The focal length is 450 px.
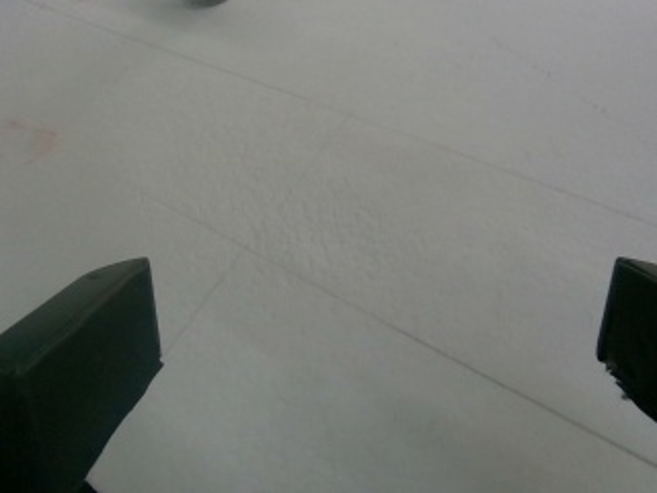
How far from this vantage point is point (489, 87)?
23.4 cm

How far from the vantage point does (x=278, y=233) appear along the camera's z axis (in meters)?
0.21

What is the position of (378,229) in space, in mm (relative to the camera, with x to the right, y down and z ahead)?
(23, -8, 202)

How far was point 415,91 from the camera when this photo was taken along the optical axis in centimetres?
24.0

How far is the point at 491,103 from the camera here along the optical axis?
229 millimetres

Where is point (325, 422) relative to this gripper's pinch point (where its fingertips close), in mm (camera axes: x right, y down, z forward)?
(-12, 57, 53)

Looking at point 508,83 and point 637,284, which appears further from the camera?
point 508,83

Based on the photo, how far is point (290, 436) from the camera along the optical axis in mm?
164

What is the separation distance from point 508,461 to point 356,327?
7.1 cm

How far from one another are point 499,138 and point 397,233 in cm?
7.3

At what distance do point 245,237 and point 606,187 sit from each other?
0.17m

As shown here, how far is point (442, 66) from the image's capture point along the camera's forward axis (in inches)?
9.71

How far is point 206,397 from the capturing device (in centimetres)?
17.6

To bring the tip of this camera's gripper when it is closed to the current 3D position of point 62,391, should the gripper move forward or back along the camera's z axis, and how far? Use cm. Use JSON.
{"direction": "back", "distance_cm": 5.1}

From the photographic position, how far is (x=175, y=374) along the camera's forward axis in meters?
0.18

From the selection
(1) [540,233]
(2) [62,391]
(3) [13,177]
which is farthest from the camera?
(3) [13,177]

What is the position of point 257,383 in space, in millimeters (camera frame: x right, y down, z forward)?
(-28, 54, 176)

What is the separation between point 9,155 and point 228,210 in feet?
0.49

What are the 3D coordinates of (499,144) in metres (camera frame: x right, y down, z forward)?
(0.084, -0.050, 0.215)

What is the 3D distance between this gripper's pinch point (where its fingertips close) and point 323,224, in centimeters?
9.8

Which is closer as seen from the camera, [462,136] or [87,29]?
[462,136]

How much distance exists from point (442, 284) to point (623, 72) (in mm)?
156

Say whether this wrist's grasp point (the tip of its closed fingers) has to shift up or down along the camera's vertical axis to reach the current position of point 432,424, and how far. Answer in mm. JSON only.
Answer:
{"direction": "down", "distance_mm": 56}

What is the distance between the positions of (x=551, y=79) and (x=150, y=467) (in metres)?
0.26

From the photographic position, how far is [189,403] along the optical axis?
176 millimetres

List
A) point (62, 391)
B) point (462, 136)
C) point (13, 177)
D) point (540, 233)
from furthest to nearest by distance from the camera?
point (13, 177), point (462, 136), point (540, 233), point (62, 391)
